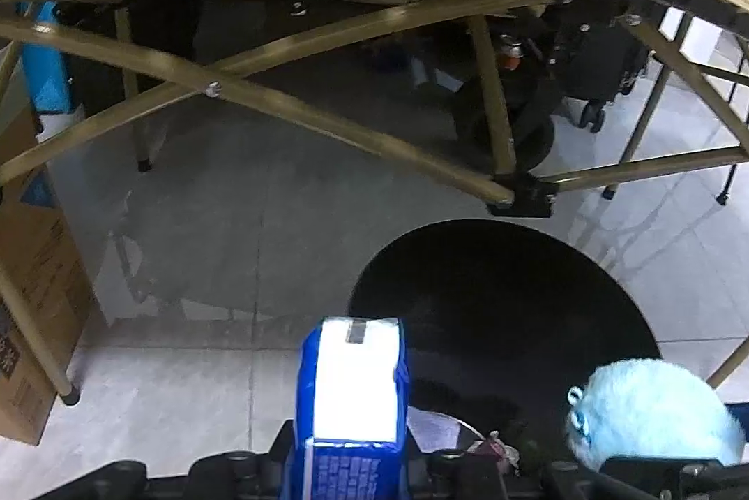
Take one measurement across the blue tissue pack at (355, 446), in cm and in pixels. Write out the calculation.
Actual span ≈ 2.3 cm
Opposite edges: (293, 444), (405, 449)
Span in the image = sqrt((405 - 293)^2 + (449 - 444)^2) = 112 px
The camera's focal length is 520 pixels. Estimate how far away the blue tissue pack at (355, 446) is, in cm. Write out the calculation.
Depth = focal length * actual span / span in the image = 520 * 2.3 / 112 = 10.7 cm
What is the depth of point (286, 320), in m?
0.64
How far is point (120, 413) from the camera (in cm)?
54.2
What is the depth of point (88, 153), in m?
0.82
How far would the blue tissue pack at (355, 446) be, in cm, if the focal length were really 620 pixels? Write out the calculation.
Depth = focal length * actual span / span in the image = 620 * 2.3 / 112 = 12.7 cm
